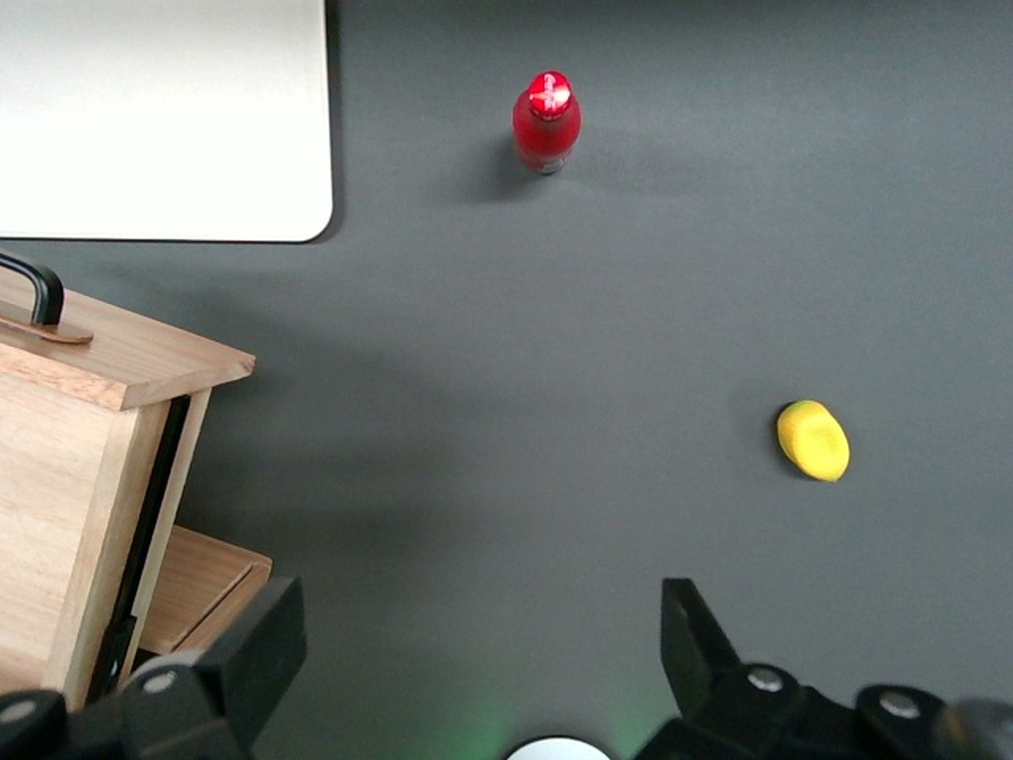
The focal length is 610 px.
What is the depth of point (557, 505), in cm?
63.1
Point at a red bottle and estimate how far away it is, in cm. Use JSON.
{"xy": [546, 121], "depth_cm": 39.7}
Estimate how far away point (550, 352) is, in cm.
60.1
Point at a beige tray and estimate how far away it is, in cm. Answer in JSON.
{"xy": [159, 111], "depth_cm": 56.1}
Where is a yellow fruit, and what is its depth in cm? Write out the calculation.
Position in the image: (811, 437)
Edge pixels: (783, 410), (845, 471)
Size in pixels = sqrt((845 - 783)^2 + (471 - 410)^2) = 87 px
Physical size: about 7.9 cm
Distance = focal length * physical size / size in pixels = 610 * 7.9 / 87 = 55.4 cm
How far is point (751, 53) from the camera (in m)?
0.55
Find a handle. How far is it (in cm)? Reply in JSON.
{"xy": [41, 287], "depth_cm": 33.3}
